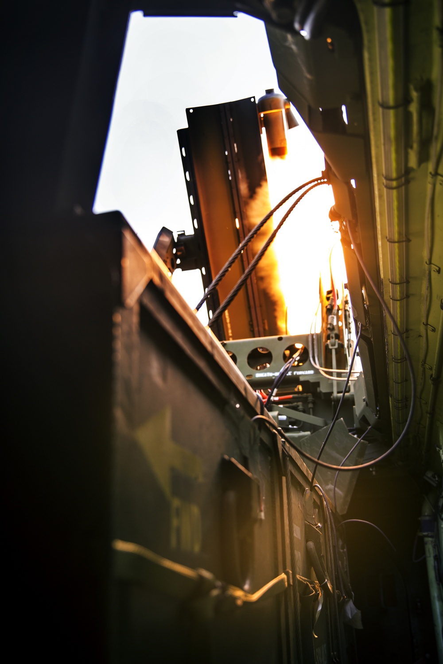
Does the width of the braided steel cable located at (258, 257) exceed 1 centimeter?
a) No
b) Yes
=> b) Yes
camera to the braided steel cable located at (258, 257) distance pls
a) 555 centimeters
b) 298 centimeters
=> b) 298 centimeters
